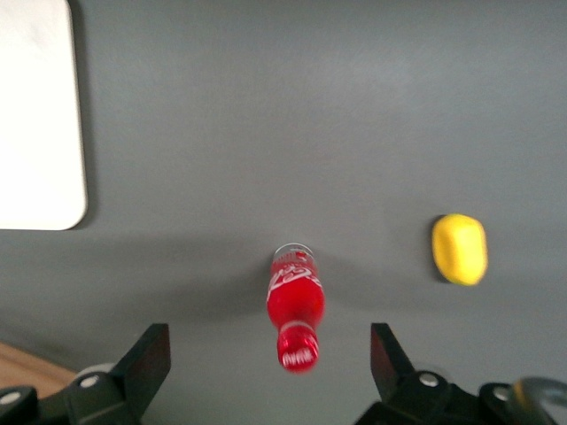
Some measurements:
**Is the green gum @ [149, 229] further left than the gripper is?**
Green gum not visible

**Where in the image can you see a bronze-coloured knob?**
No bronze-coloured knob in view

